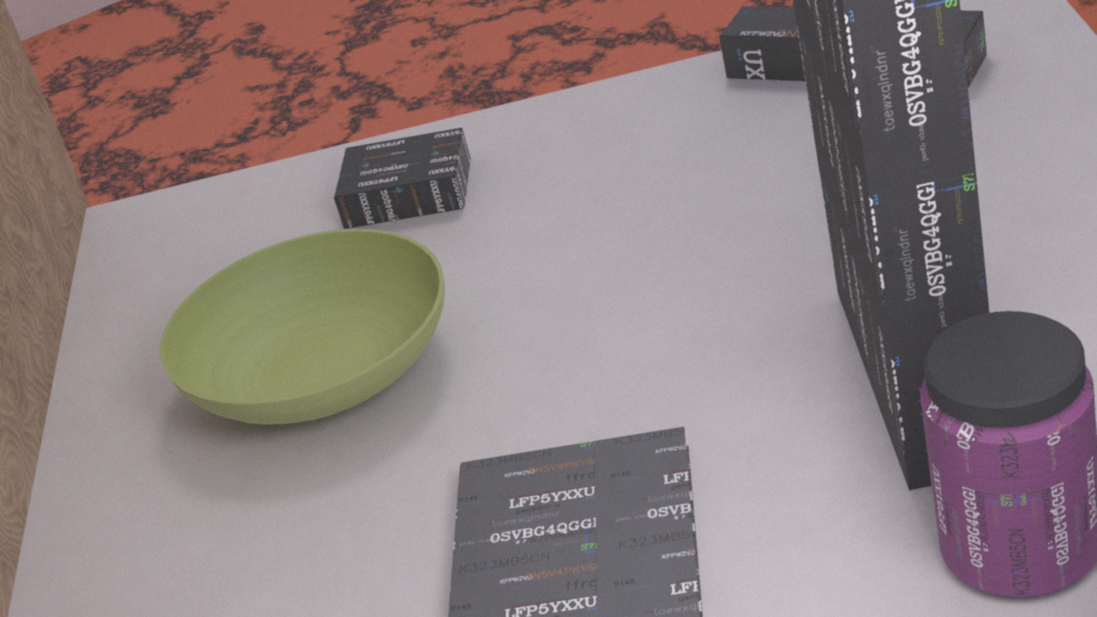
From where the picture was taken, the bowl near x=305, y=326 is about one hundred twenty centimetres away.
Measured in 3D, the distance from the spot at pixel x=907, y=402 to the bowl near x=305, y=326 is forty-four centimetres.
Measured from the camera, the closer of the jar near x=1012, y=452 and the box near x=403, y=178 is the jar.
The extra depth of the spot at pixel x=273, y=293 over the spot at pixel x=1038, y=477 is thirty-eight centimetres.
When the spot at pixel x=232, y=409 and the spot at pixel x=907, y=402 are compared by camera distance, the farther is the spot at pixel x=232, y=409.
